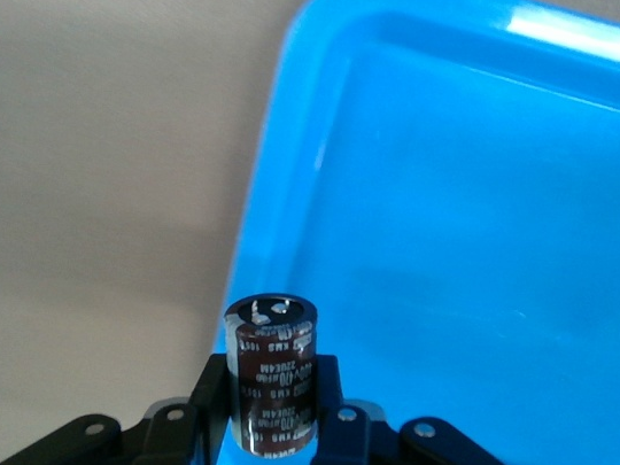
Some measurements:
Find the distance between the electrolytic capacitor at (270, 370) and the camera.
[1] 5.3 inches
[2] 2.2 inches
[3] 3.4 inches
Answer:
1
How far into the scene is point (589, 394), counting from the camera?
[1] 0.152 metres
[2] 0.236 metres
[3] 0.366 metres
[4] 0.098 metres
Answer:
2
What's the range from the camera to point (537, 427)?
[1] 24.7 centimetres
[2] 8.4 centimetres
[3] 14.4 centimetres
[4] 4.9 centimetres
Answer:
1
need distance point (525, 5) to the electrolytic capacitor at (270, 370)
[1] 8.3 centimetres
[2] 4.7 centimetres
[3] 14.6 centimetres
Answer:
3
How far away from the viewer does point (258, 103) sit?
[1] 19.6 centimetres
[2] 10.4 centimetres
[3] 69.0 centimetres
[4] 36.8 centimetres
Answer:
1
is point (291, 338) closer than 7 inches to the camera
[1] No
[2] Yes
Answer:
2
